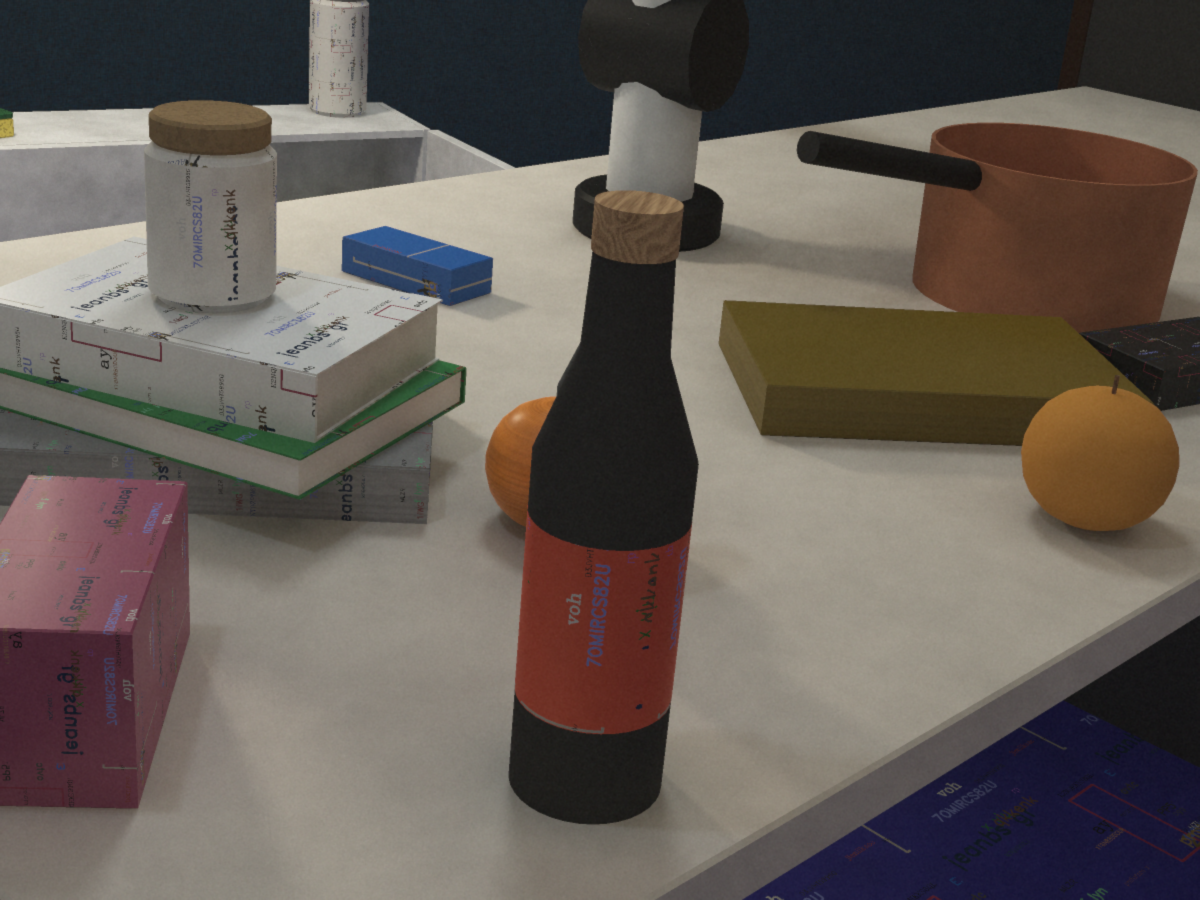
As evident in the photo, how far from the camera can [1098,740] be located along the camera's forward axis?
2392 millimetres

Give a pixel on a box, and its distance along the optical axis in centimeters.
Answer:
[417, 264], 115.7 centimeters

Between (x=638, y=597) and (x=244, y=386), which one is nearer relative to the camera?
(x=638, y=597)

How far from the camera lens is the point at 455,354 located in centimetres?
106.3

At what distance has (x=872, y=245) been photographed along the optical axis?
139.3 cm

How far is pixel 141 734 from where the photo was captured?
59.6cm

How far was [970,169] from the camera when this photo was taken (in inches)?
46.68

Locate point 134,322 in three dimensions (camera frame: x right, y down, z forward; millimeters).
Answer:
(-233, -64, 815)

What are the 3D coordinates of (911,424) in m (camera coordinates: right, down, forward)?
(0.188, -0.015, 0.984)

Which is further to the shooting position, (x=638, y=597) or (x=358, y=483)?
(x=358, y=483)

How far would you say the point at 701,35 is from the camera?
1255 millimetres

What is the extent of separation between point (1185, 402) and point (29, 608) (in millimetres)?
783

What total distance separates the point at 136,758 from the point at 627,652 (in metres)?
0.181

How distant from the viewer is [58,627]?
0.566 metres

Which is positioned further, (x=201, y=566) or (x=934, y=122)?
(x=934, y=122)

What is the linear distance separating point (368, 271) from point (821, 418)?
1.260 feet

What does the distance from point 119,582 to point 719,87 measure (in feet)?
2.711

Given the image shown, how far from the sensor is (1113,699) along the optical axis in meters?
2.424
